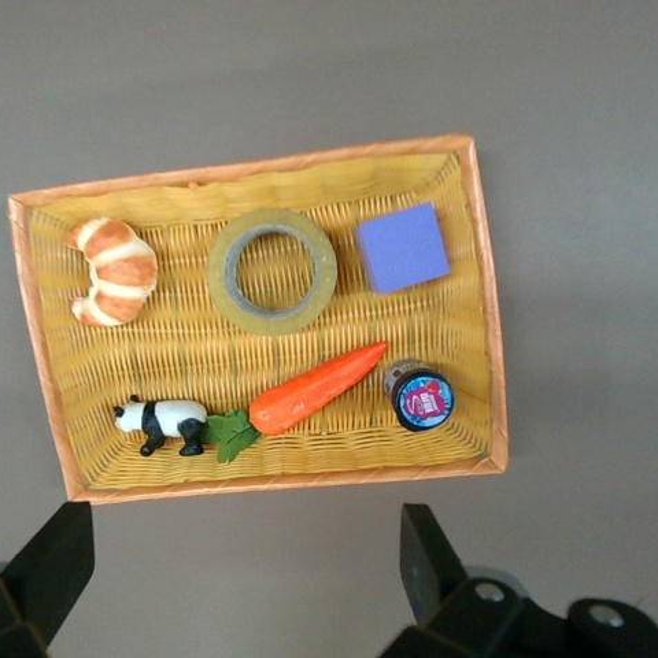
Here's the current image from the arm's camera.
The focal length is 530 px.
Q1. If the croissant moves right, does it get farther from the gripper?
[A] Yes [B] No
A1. [B]

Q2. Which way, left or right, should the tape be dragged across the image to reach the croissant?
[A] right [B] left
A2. [B]

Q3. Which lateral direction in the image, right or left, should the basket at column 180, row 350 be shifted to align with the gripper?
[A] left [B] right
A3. [B]

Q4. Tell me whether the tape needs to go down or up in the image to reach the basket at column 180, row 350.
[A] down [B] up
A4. [A]

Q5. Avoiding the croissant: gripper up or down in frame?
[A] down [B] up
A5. [A]

